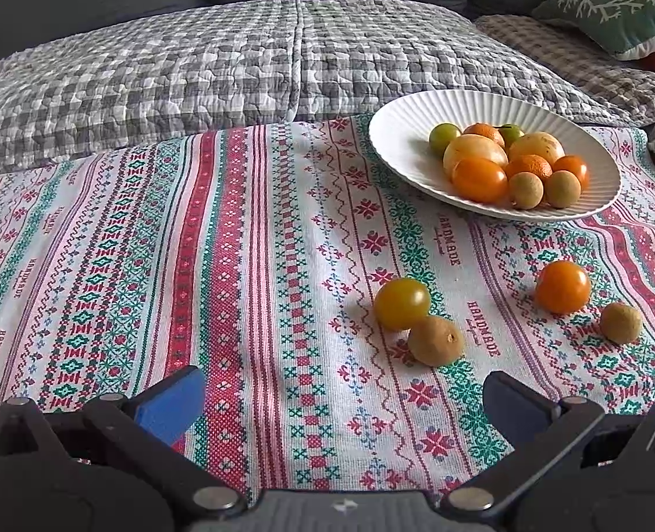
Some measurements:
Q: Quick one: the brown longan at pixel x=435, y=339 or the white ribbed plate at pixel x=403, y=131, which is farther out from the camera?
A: white ribbed plate
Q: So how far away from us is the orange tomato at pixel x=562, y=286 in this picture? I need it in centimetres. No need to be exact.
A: 23
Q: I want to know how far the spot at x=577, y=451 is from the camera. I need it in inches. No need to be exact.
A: 3
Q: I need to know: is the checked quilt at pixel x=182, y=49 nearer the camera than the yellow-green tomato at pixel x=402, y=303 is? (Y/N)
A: N.
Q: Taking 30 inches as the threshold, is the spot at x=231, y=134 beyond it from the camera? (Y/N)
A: N.
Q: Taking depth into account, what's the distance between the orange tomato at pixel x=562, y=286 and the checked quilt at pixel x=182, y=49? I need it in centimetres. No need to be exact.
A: 46
